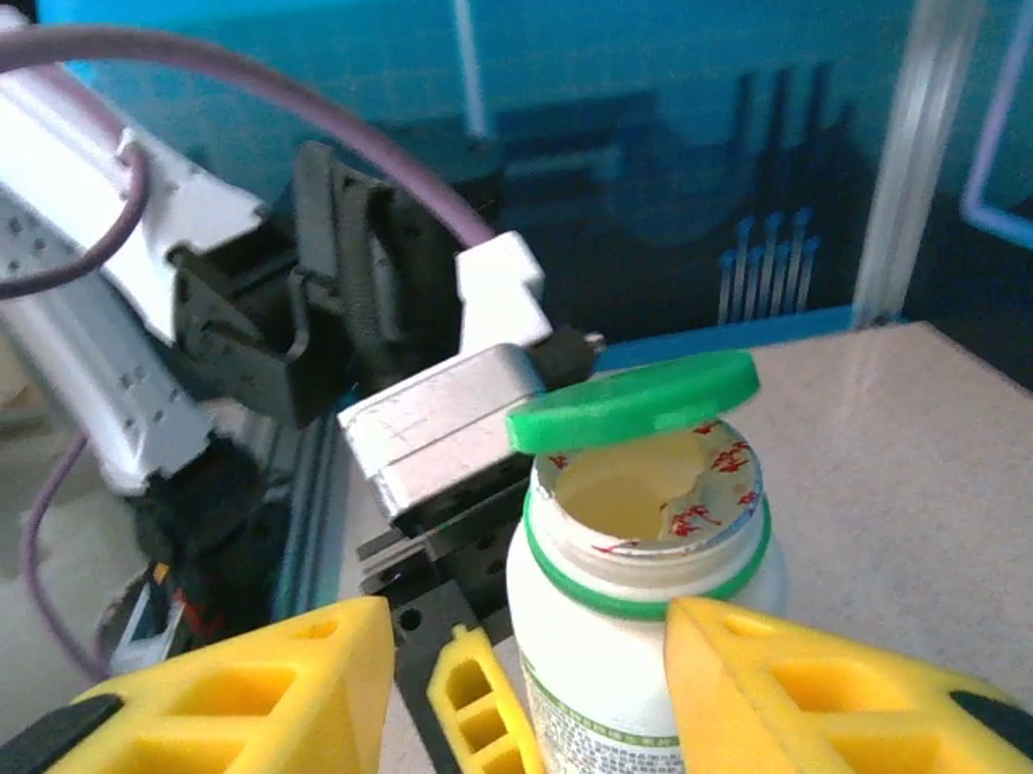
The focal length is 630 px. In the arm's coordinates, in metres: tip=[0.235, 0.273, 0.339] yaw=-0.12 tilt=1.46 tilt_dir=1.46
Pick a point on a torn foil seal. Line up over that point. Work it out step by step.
Torn foil seal: pixel (712, 486)
Where the gripper would land: below the image
Error right in the image ≈ 0.030 m
Error up in the image ≈ 0.017 m
Image right, in the arm's axes = (cos(yaw), sin(yaw)) = (cos(-0.12), sin(-0.12)) = (0.993, -0.120)
Image up, in the arm's axes = (-sin(yaw), cos(yaw)) = (0.120, 0.993)
Move = error right * image right + error up * image up = 0.030 * (0.993, -0.120) + 0.017 * (0.120, 0.993) = (0.032, 0.013) m
Target = tip + move = (0.235, 0.273) + (0.032, 0.013) = (0.267, 0.286) m
Distance to move = sqrt(0.032^2 + 0.013^2) = 0.035 m
Lined up to begin with (within 0.02 m)? 0.035 >= 0.02, so no
